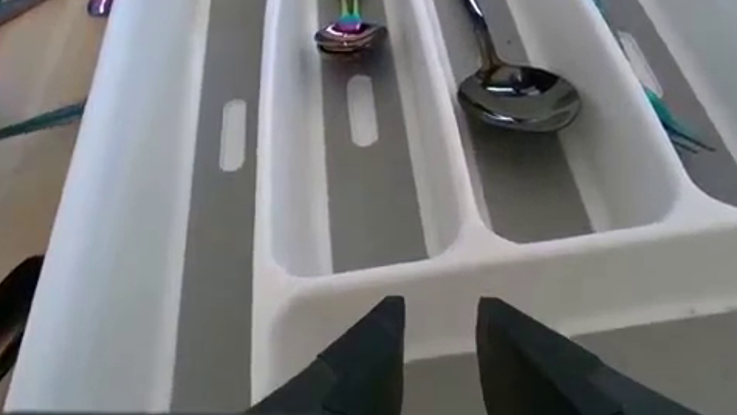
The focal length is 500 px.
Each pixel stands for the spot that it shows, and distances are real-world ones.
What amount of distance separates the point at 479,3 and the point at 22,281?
239 mm

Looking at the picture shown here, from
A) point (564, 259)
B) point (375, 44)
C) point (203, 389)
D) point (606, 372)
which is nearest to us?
point (606, 372)

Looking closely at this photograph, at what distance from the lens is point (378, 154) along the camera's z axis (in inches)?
8.38

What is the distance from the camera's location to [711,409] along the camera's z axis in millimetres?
143

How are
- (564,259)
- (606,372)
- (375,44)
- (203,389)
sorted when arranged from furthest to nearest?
1. (375,44)
2. (203,389)
3. (564,259)
4. (606,372)

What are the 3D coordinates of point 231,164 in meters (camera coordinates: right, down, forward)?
(-0.060, -0.018, 0.226)

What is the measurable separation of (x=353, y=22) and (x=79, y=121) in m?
0.147

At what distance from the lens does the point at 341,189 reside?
0.206m

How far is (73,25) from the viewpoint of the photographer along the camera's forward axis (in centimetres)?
30.7

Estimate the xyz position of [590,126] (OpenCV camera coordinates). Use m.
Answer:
(0.085, -0.031, 0.190)

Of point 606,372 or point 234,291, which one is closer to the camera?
point 606,372

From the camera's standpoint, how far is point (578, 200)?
18.6 centimetres

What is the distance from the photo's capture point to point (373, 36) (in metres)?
0.244

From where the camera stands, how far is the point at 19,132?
10.26 inches

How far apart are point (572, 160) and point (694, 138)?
0.050 m

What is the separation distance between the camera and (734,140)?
19.0 cm

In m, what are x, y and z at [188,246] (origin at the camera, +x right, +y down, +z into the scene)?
(-0.073, 0.016, 0.206)

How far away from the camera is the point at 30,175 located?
0.245 m

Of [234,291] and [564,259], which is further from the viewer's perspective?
[234,291]

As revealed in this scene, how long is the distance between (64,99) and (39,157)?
3.8cm

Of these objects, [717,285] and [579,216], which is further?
[579,216]

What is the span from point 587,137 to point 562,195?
25mm

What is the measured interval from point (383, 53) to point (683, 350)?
0.178 meters
